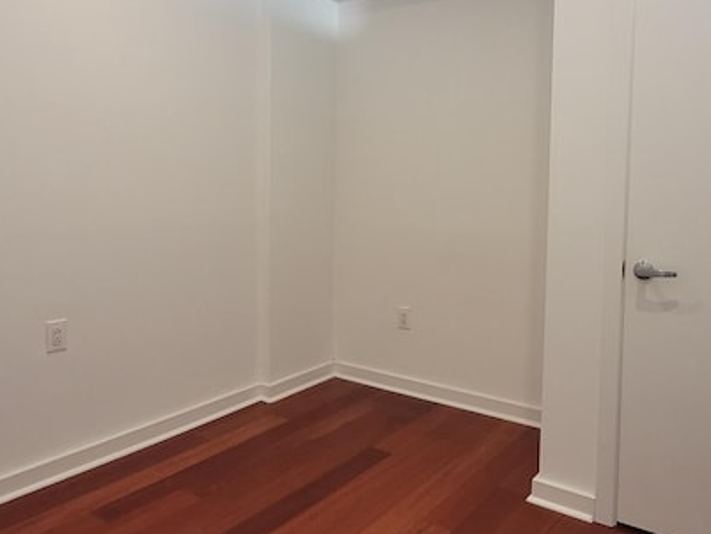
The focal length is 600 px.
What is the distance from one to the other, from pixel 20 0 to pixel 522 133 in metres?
2.18

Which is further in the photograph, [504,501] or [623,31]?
[504,501]

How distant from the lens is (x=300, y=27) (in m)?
3.23

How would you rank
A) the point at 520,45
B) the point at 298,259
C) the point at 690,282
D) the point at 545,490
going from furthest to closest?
the point at 298,259
the point at 520,45
the point at 545,490
the point at 690,282

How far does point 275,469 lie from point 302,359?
99cm

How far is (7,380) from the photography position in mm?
2316

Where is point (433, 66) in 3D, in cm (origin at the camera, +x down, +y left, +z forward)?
(-107, -42, 314)

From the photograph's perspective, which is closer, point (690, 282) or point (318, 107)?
point (690, 282)

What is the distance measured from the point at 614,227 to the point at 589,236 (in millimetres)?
93

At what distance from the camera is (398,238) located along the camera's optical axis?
340 centimetres

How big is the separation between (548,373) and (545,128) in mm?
1216

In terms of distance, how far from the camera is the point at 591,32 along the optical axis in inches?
79.0

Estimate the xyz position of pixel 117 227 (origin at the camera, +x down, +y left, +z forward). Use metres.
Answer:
(-0.17, 1.00, 2.59)

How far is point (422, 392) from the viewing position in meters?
3.39

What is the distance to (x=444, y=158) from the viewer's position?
10.4 feet

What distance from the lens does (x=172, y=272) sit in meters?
2.82

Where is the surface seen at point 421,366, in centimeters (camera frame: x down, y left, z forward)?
(54, -37, 340)

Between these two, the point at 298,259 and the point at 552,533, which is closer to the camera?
the point at 552,533

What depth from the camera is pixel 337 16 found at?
3.47 metres

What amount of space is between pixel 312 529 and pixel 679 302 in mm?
1443

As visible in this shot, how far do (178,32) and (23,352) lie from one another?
4.86ft

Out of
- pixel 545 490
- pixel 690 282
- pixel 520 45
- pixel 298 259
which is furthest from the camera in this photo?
pixel 298 259

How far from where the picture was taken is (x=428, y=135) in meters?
3.21
